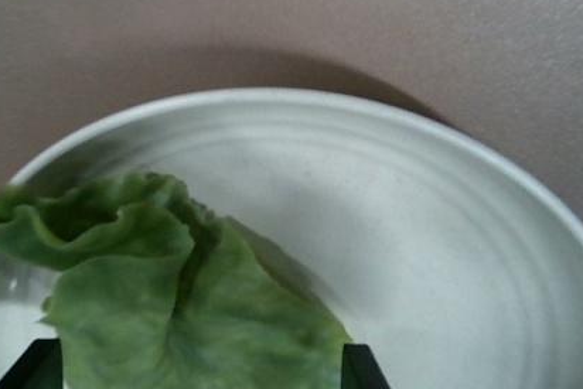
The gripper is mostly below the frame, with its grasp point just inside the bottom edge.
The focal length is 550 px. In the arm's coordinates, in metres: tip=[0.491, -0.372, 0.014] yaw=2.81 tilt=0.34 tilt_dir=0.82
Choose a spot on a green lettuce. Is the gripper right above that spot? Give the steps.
Green lettuce: at (195, 352)
Going straight down, the gripper lands at: (206, 361)
Error right in the image ≈ -0.003 m
Error up in the image ≈ 0.004 m
Image right, in the arm's axes = (cos(yaw), sin(yaw)) = (cos(2.81), sin(2.81)) = (-0.946, 0.326)
Image up, in the arm's axes = (-sin(yaw), cos(yaw)) = (-0.326, -0.946)
Move = error right * image right + error up * image up = -0.003 * (-0.946, 0.326) + 0.004 * (-0.326, -0.946) = (0.002, -0.005) m
Target = tip + move = (0.491, -0.372) + (0.002, -0.005) = (0.493, -0.377) m
Distance to move = sqrt(0.002^2 + (-0.005)^2) = 0.005 m
Lined up (within 0.02 m)? 0.005 < 0.02, so yes
